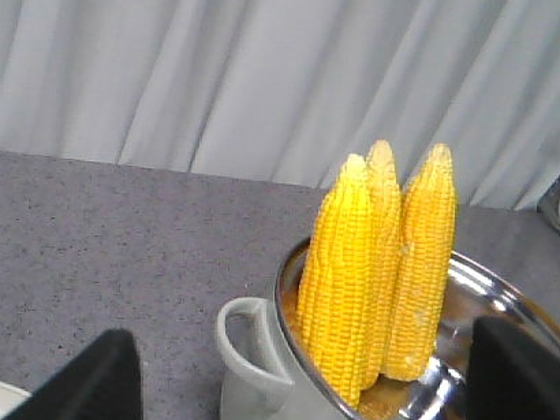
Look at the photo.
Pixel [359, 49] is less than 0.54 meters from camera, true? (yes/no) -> no
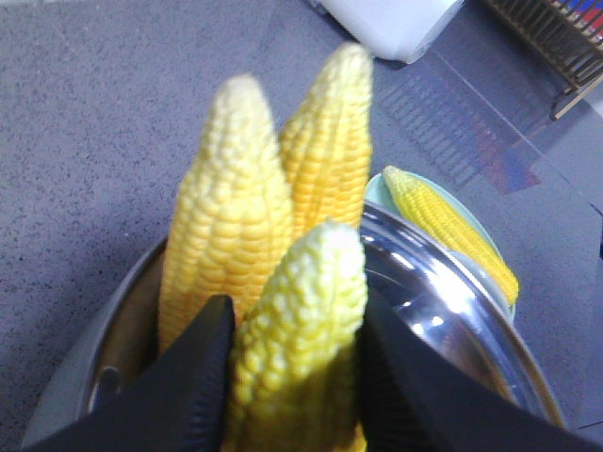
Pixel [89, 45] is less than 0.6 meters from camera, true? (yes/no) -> yes
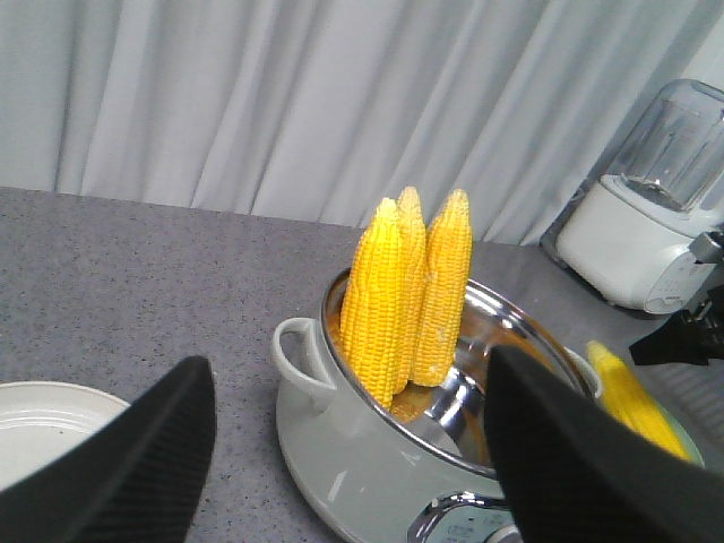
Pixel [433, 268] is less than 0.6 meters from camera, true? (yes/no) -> yes
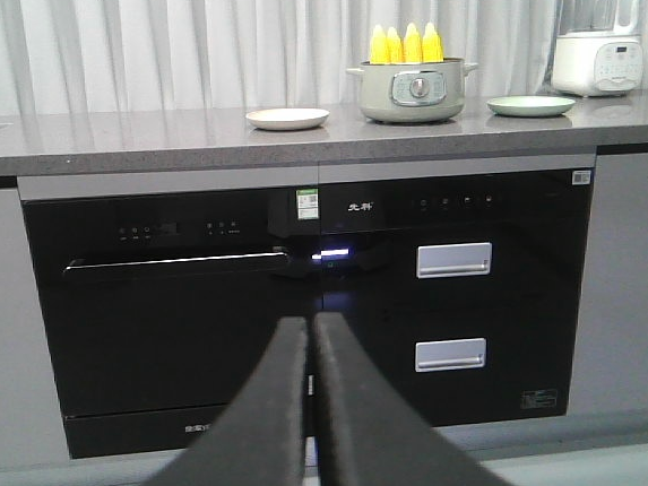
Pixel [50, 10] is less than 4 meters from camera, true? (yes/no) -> yes
